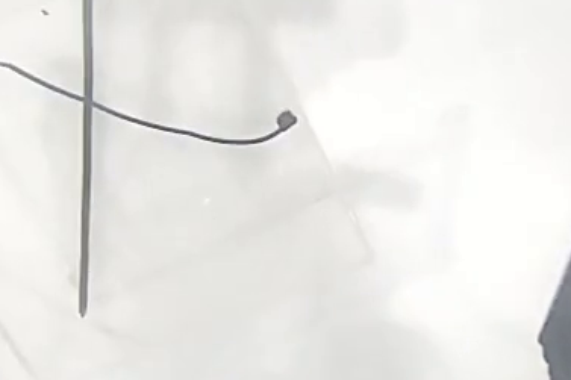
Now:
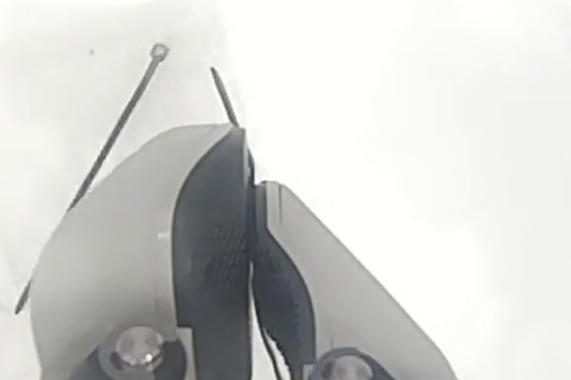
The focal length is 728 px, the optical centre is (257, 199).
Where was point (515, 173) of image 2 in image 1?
out of view
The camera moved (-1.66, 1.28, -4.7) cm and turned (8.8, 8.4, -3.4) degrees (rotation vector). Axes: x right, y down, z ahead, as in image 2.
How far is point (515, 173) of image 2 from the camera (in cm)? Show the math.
In image 1: out of view, so can't triangulate
Depth by eye ≈ 26.1 cm
